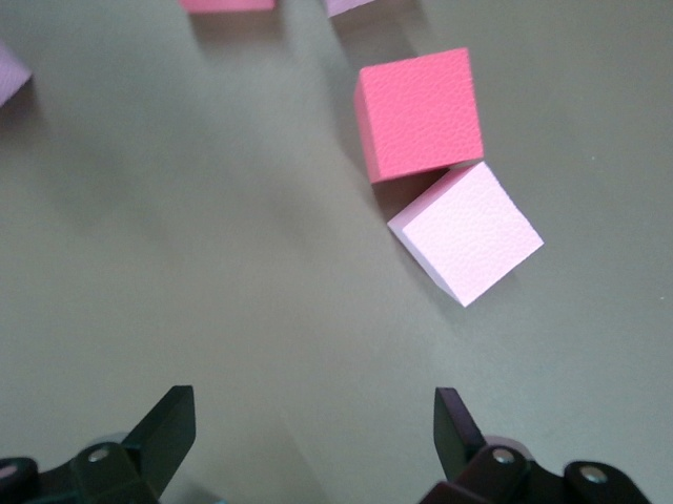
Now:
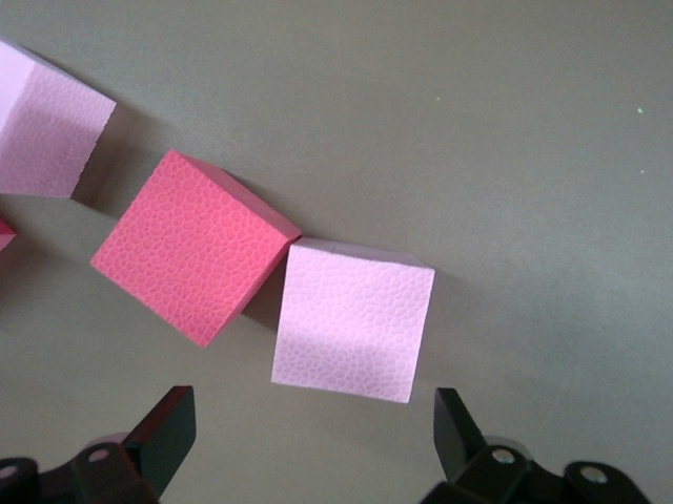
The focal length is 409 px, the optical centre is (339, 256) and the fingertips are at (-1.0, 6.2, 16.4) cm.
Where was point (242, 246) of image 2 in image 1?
[456, 138]
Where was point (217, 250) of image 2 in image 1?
[440, 127]
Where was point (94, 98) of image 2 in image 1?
out of view
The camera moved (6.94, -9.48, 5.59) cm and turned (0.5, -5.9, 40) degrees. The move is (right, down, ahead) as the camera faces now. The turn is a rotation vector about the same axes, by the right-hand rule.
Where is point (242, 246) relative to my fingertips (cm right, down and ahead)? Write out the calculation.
Same point in image 1: (456, 138)
Lens distortion: small
With the camera's turn undone = (456, 138) rotated by (-0.5, 5.9, -40) degrees = (393, 76)
Disparity in y = 76 - 246 = -170 px
Pixels from centre = 76 - 256 = -180 px
Depth = (focal length * move down - pixels from centre * move ahead) / disparity = (409 * (-9.48) - (-180) * 5.59) / (-170) = (-3877.32 - (-1006.2)) / (-170) = -2871.12 / (-170) = 16.9 cm
Right of the camera = (x - centre x) * depth / focal length = (242 - 339) * 16.9 / 409 = -4.0 cm
Down from the camera = (y - centre y) * depth / focal length = (246 - 256) * 16.9 / 409 = -0.4 cm
From the fingertips = (right, down, depth) - fingertips = (-4.0, -0.4, 16.9) - (-1.0, 6.2, 16.4) = (-3.0, -6.6, 0.5) cm
Would closing now pinch that exact spot? no
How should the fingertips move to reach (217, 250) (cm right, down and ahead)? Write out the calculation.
Same point in image 1: (440, 127)
Lens distortion: small
With the camera's turn undone = (440, 127) rotated by (-0.5, 5.9, -40) degrees = (374, 79)
Disparity in y = 79 - 250 = -171 px
Pixels from centre = 79 - 256 = -177 px
Depth = (focal length * move down - pixels from centre * move ahead) / disparity = (409 * (-9.48) - (-177) * 5.59) / (-171) = (-3877.32 - (-989.43)) / (-171) = -2887.89 / (-171) = 16.9 cm
Right of the camera = (x - centre x) * depth / focal length = (217 - 339) * 16.9 / 409 = -5.0 cm
Down from the camera = (y - centre y) * depth / focal length = (250 - 256) * 16.9 / 409 = -0.2 cm
From the fingertips = (right, down, depth) - fingertips = (-5.0, -0.2, 16.9) - (-1.0, 6.2, 16.4) = (-4.0, -6.4, 0.5) cm
Would closing now pinch that exact spot? no
